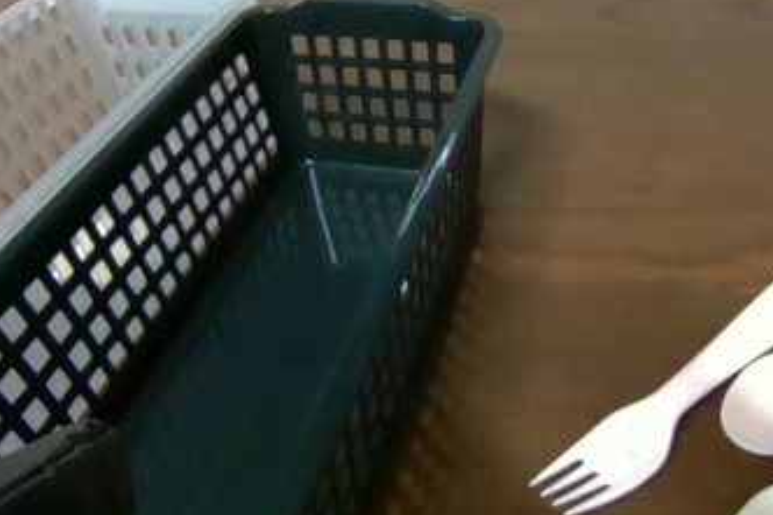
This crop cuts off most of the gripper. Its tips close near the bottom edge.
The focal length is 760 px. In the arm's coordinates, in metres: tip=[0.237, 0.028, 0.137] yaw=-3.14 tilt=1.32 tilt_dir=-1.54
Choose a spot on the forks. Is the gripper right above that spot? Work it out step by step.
Forks: pixel (685, 390)
Going straight down, the gripper lands: below the picture
Error right in the picture ≈ 0.059 m
Error up in the picture ≈ 0.123 m
Picture right, in the arm's axes = (cos(yaw), sin(yaw)) = (cos(-3.14), sin(-3.14)) = (-1.000, -0.002)
Picture up, in the arm's axes = (-sin(yaw), cos(yaw)) = (0.002, -1.000)
Move = error right × picture right + error up × picture up = 0.059 × (-1.000, -0.002) + 0.123 × (0.002, -1.000) = (-0.059, -0.123) m
New position = tip + move = (0.237, 0.028) + (-0.059, -0.123) = (0.178, -0.095) m
Distance to move = √((-0.059)² + (-0.123)²) = 0.136 m
Lined up (within 0.02 m)? 0.136 ≥ 0.02, so no
